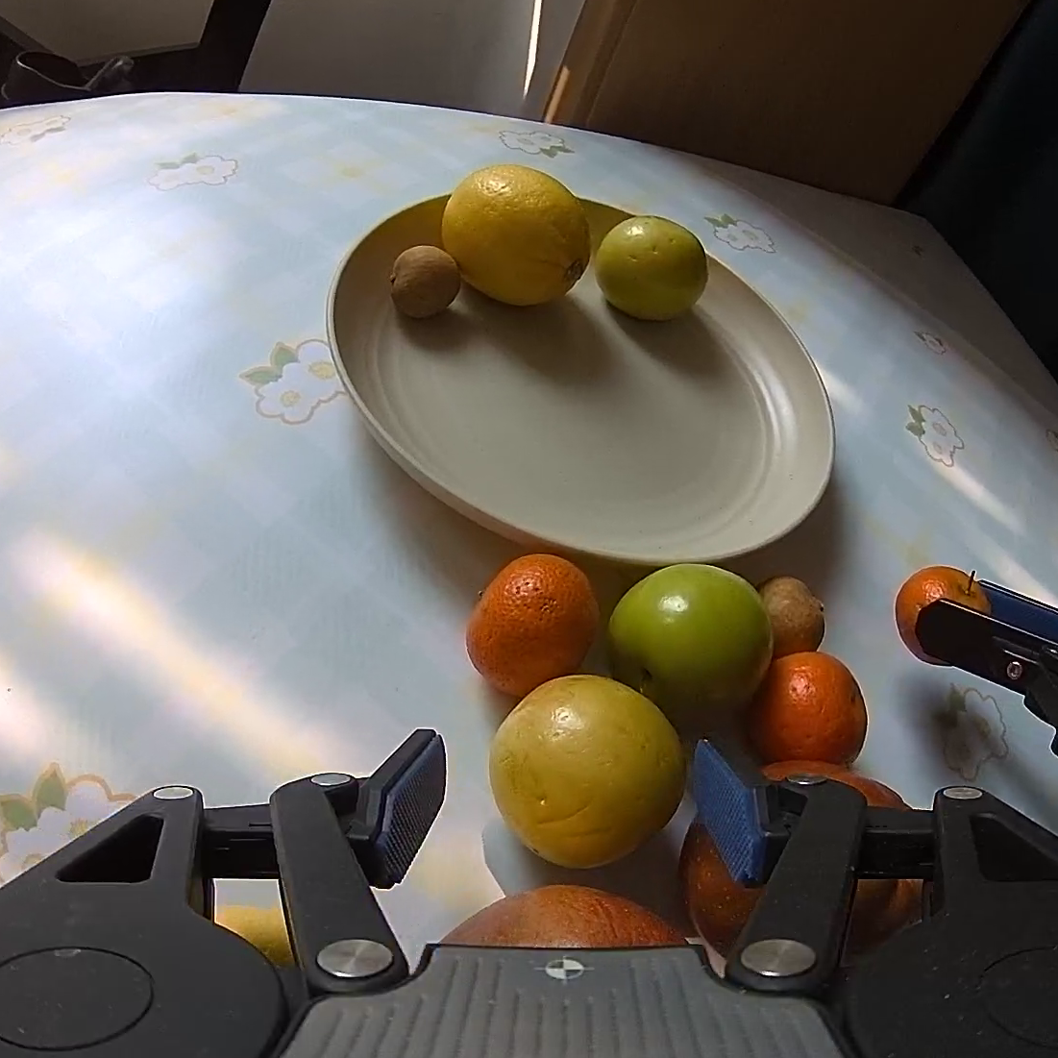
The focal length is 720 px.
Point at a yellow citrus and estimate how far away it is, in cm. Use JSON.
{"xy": [512, 227], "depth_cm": 23.9}
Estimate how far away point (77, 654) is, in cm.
16.3
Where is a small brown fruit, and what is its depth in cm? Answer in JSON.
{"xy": [422, 279], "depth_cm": 24.5}
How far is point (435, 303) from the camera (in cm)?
25.3
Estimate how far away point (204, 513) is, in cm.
19.7
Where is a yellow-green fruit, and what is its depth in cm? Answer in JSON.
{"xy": [587, 769], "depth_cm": 15.0}
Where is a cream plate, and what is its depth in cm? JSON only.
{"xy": [571, 422], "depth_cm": 25.7}
